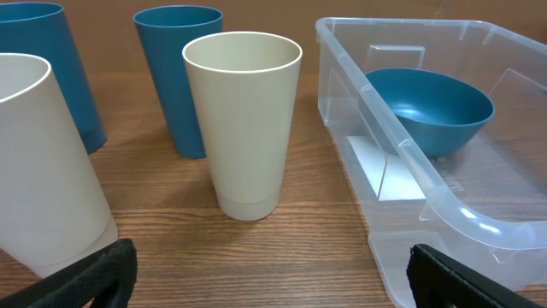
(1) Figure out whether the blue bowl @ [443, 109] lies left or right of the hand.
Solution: Right.
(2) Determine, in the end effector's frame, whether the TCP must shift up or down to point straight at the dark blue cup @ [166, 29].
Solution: Up.
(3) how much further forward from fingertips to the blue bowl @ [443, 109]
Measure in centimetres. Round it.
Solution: Approximately 33 cm.
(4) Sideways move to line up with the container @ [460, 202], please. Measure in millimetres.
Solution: Right: 98 mm.
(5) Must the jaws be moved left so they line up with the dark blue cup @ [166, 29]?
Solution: Yes.
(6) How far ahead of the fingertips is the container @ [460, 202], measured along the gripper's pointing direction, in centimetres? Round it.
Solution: Approximately 5 cm.
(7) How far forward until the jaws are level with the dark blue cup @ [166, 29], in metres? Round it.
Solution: Approximately 0.21 m.
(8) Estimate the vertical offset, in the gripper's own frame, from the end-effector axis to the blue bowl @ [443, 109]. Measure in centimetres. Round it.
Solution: Down: 5 cm.
